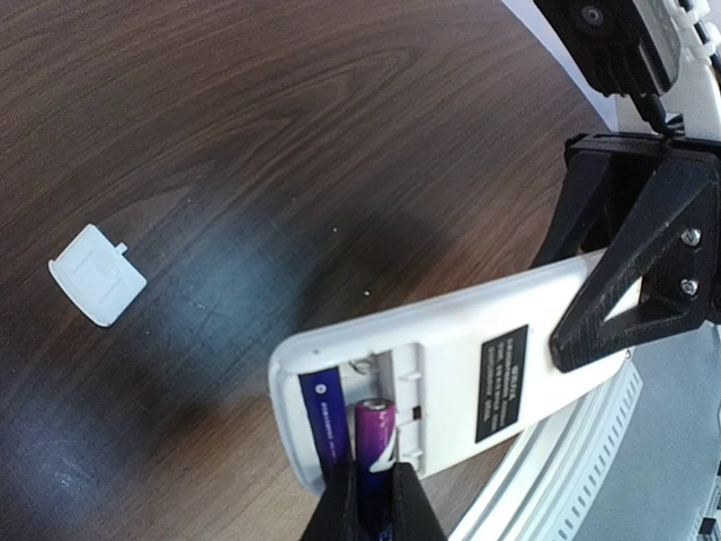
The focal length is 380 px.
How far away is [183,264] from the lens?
186 mm

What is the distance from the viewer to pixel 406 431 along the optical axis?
0.093m

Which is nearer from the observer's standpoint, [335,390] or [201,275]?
[335,390]

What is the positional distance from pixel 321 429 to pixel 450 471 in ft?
0.575

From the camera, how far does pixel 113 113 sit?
0.600 ft

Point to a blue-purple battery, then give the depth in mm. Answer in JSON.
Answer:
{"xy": [321, 417], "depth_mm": 82}

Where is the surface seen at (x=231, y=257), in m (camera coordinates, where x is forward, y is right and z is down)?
(0.198, -0.076, -0.013)

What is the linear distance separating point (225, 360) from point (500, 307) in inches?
5.78

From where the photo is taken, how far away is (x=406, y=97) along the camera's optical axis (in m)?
0.275

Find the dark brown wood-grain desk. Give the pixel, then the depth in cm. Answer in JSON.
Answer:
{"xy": [282, 135], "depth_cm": 22.5}

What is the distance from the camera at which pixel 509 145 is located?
31.2 centimetres

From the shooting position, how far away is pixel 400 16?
0.301 meters

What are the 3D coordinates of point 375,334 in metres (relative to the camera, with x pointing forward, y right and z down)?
(0.082, 0.001, 0.011)

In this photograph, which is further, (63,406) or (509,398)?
(63,406)

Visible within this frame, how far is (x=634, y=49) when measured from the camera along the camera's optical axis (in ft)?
0.265

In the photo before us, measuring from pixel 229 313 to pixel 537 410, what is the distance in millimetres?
154

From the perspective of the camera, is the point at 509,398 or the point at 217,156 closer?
the point at 509,398

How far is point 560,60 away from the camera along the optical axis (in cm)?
40.9

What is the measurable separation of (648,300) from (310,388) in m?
0.123

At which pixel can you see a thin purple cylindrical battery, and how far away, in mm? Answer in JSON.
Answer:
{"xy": [377, 428], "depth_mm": 83}
